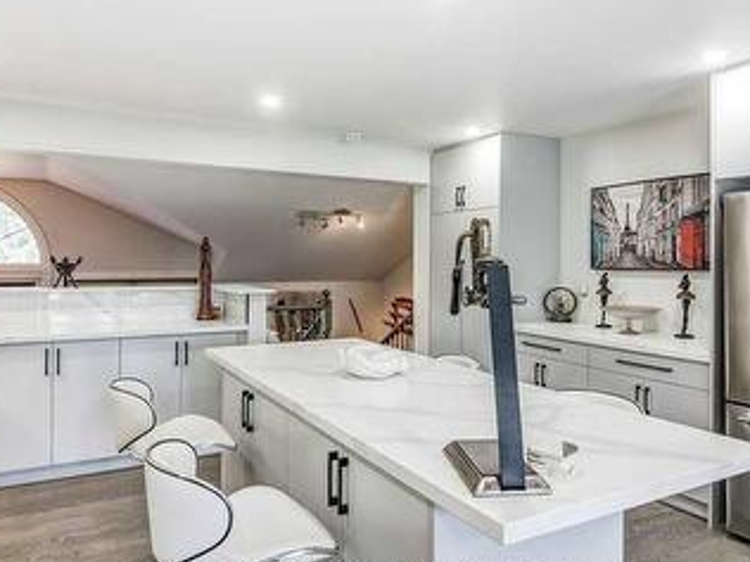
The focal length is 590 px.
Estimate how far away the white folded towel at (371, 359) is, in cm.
248.2
